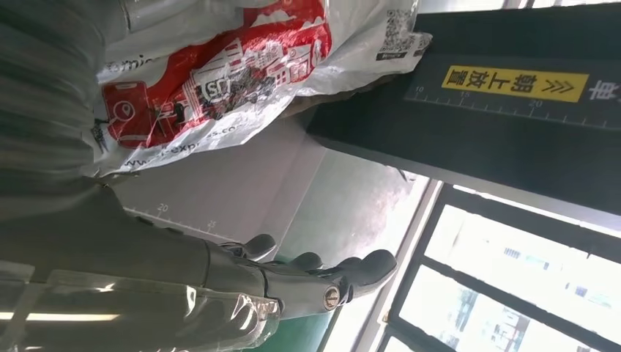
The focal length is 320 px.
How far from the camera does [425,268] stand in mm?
2412

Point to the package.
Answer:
(219, 73)
